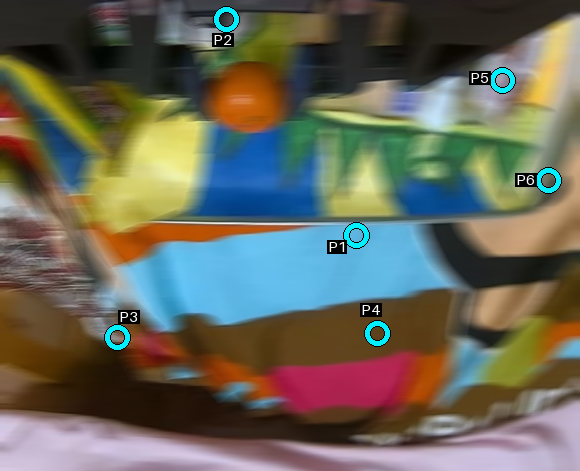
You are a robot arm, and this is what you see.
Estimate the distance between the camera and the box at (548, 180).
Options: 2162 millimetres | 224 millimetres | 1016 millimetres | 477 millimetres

224 millimetres

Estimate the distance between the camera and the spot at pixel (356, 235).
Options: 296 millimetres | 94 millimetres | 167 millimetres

296 millimetres

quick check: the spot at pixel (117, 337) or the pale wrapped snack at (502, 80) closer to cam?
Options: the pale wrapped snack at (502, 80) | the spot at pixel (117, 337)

the pale wrapped snack at (502, 80)

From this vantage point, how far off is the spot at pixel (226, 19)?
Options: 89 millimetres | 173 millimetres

173 millimetres

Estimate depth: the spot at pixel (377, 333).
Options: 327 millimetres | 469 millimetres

327 millimetres

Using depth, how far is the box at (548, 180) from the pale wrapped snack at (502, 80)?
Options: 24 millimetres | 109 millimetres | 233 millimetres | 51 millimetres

109 millimetres

